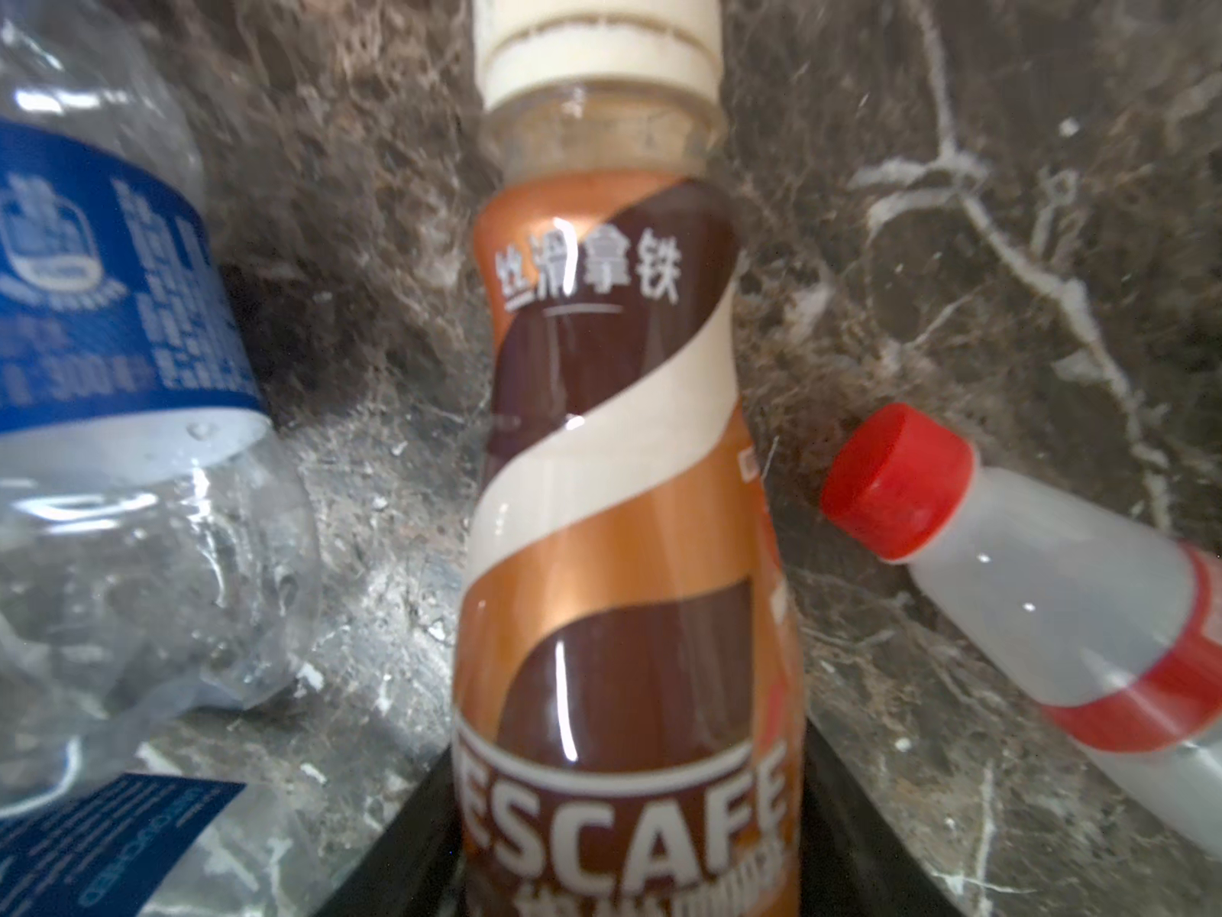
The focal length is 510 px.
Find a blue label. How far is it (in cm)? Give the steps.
Pixel: (66, 316)
Endpoints: (45, 131), (81, 419)
Size in the image = √((81 - 45)² + (419 - 131)²) = 290 px
True size ≈ 4.0 cm
Depth = focal length · true size / size in the image = 510 · 4.0 / 290 = 7.0 cm
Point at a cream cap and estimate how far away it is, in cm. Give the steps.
Pixel: (544, 43)
Endpoints: (475, 55), (721, 48)
Size in the image = √((721 - 475)² + (55 - 48)²) = 246 px
True size ≈ 3.1 cm
Depth = focal length · true size / size in the image = 510 · 3.1 / 246 = 6.4 cm
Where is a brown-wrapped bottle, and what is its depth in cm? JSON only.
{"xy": [631, 701], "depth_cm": 5.6}
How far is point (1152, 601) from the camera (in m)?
0.099
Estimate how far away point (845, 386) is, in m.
0.130
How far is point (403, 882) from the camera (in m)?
0.063
